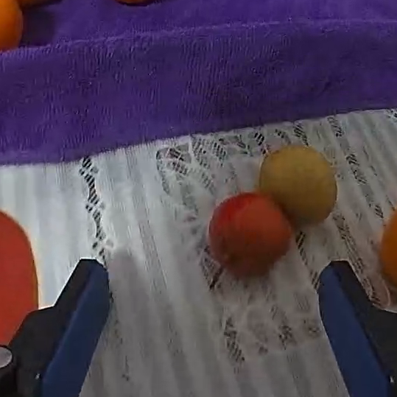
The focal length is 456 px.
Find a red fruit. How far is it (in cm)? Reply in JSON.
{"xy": [249, 232], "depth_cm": 12.2}
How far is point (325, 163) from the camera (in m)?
0.137
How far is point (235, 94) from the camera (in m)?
0.155
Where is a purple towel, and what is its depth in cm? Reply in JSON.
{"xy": [191, 55], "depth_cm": 14.0}
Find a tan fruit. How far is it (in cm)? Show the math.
Location: (297, 183)
Edge pixels: (270, 153), (331, 211)
Apparent span = √((331 − 270)² + (211 − 153)²) = 84 px
Physical span ≈ 2.6 cm
Depth = focal length × physical span ÷ apparent span = 456 × 2.6 ÷ 84 = 14.1 cm
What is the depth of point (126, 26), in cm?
18.6
